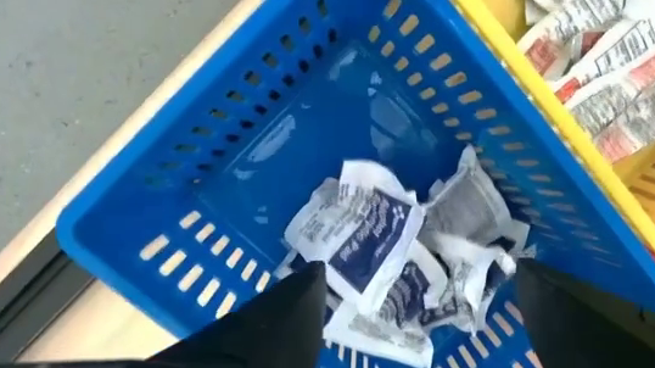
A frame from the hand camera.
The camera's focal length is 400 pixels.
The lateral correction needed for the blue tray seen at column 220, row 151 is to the left.
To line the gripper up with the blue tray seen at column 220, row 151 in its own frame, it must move 2.6 centimetres up.
